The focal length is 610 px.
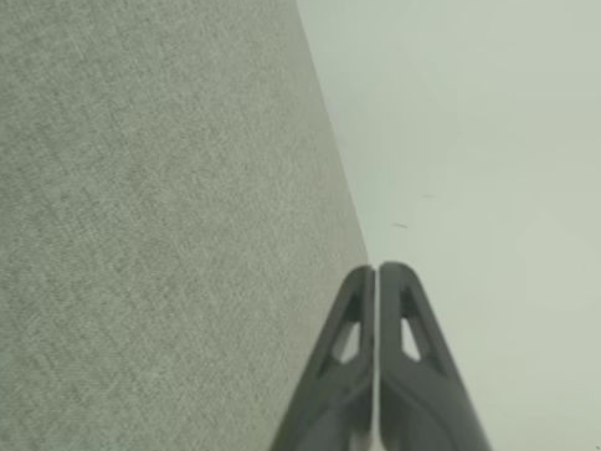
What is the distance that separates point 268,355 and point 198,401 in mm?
62

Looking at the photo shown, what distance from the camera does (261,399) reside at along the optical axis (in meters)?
0.289

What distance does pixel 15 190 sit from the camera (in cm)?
18.0

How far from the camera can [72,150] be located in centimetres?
20.3

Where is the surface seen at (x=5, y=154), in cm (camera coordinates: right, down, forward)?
(-8.2, -2.0, 17.9)

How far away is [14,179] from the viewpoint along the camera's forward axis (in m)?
0.181

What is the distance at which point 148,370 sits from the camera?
0.720 ft

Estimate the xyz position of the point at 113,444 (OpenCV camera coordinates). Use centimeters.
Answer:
(-6.0, 7.1, 19.9)

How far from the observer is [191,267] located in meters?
0.252

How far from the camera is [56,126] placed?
0.198 m

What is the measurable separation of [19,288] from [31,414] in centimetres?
3.5

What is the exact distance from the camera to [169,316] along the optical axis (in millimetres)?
234

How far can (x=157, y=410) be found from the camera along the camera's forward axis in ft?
0.722

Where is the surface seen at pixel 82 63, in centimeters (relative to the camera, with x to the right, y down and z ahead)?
(-7.2, -5.4, 21.4)
